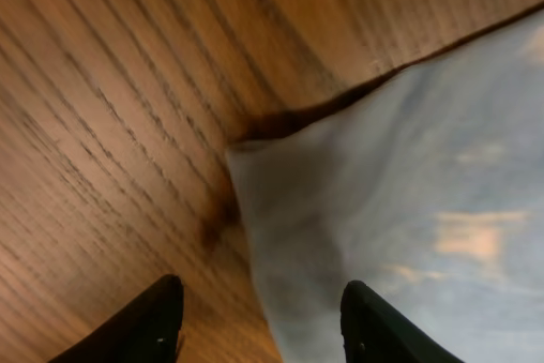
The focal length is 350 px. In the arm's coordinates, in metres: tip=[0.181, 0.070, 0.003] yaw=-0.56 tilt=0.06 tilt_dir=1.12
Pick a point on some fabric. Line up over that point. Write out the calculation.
Fabric: pixel (428, 197)
Where the gripper would land: (261, 260)
Offset right in the picture ≈ 0.048 m
Offset up in the picture ≈ 0.023 m
Picture right, in the arm's axes = (cos(yaw), sin(yaw)) = (cos(-0.56), sin(-0.56)) = (0.847, -0.531)
Picture up, in the arm's axes = (-sin(yaw), cos(yaw)) = (0.531, 0.847)
Move = offset right × picture right + offset up × picture up = 0.048 × (0.847, -0.531) + 0.023 × (0.531, 0.847) = (0.053, -0.006) m
Goal = tip + move = (0.181, 0.070) + (0.053, -0.006) = (0.234, 0.064) m
Distance to move = √(0.053² + (-0.006)²) = 0.053 m
Lined up to begin with (within 0.02 m)? 0.053 ≥ 0.02, so no
